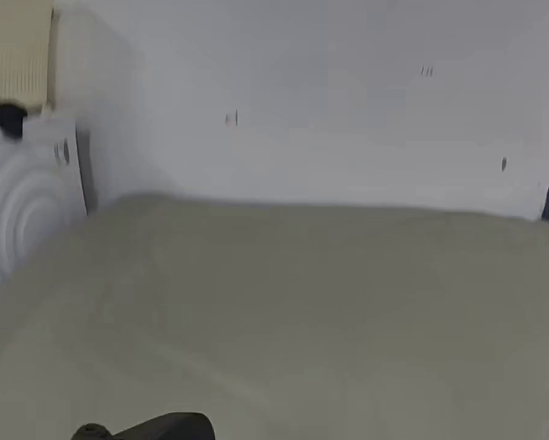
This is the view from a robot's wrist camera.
[INFO] how much farther the spot at <269, 179> is than the spot at <139, 307>: 621 mm
[INFO] line length the spot at <328, 123> to the spot at <139, 307>: 815 mm
[INFO] more remote of the spot at <318, 19> and the spot at <284, 375>: The spot at <318, 19>
